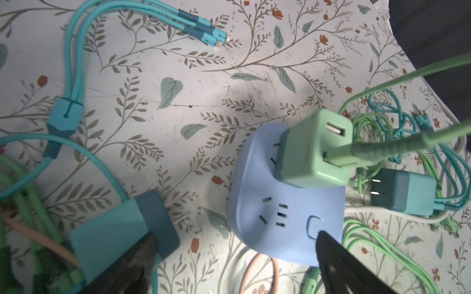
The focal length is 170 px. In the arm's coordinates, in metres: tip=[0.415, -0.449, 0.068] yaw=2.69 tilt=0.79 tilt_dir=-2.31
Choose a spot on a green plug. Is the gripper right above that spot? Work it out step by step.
Green plug: at (313, 155)
Where the gripper would land: (217, 228)
Gap right in the picture ≈ 0.038 m
Gap up in the picture ≈ 0.044 m
Picture right, in the arm's axes = (cos(yaw), sin(yaw)) = (cos(2.69), sin(2.69)) = (-0.900, 0.436)
Picture up, in the arm's axes = (-sin(yaw), cos(yaw)) = (-0.436, -0.900)
Move = gap right * picture right + gap up * picture up = 0.038 * (-0.900, 0.436) + 0.044 * (-0.436, -0.900) = (-0.053, -0.023) m
Target = tip + move = (0.415, -0.449) + (-0.053, -0.023) = (0.362, -0.472) m
Distance to move = sqrt((-0.053)^2 + (-0.023)^2) = 0.058 m
Lined up (within 0.02 m)? 0.058 >= 0.02, so no
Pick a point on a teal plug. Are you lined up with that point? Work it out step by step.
Teal plug: at (119, 234)
Where the gripper would land: (217, 228)
Gap right in the picture ≈ -0.062 m
Gap up in the picture ≈ 0.004 m
Picture right, in the arm's axes = (cos(yaw), sin(yaw)) = (cos(2.69), sin(2.69)) = (-0.900, 0.436)
Picture up, in the arm's axes = (-sin(yaw), cos(yaw)) = (-0.436, -0.900)
Move = gap right * picture right + gap up * picture up = -0.062 * (-0.900, 0.436) + 0.004 * (-0.436, -0.900) = (0.054, -0.031) m
Target = tip + move = (0.415, -0.449) + (0.054, -0.031) = (0.469, -0.480) m
Distance to move = sqrt(0.054^2 + (-0.031)^2) = 0.062 m
Lined up (within 0.02 m)? 0.062 >= 0.02, so no
